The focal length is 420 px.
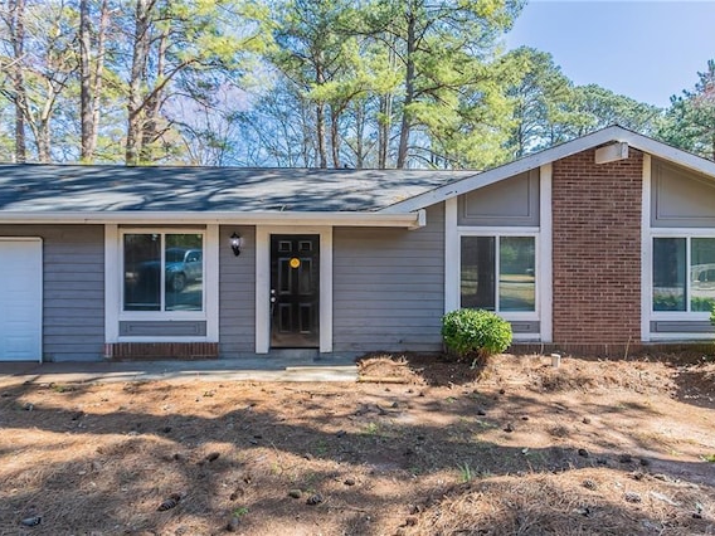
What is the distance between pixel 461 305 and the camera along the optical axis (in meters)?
7.04

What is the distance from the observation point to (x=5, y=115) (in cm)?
1449

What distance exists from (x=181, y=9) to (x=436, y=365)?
13738 millimetres

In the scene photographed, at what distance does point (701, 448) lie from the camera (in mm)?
3926

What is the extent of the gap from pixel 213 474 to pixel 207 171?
7.47 m

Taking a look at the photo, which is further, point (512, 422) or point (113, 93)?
point (113, 93)

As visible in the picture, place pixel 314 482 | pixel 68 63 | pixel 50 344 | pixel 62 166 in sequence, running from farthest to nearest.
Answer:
pixel 68 63, pixel 62 166, pixel 50 344, pixel 314 482

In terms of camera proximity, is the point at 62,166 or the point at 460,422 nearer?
the point at 460,422

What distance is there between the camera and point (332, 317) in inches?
275

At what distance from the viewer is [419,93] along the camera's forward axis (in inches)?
619

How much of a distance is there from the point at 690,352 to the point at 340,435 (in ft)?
20.8

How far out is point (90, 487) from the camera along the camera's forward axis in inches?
120

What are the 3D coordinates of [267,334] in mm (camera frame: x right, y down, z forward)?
(-1471, 1080, 6929)

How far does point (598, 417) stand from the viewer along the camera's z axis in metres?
4.71

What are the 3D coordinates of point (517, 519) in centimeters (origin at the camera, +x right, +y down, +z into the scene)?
(93, 145, 246)

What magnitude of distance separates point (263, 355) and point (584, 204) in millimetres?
5829

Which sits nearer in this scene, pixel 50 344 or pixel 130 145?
pixel 50 344

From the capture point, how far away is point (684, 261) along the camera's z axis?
280 inches

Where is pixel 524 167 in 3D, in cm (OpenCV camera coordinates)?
(260, -156, 662)

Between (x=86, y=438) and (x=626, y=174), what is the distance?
26.9ft

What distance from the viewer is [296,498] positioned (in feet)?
9.65

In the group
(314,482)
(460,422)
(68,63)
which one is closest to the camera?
(314,482)

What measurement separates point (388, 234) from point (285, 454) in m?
4.16
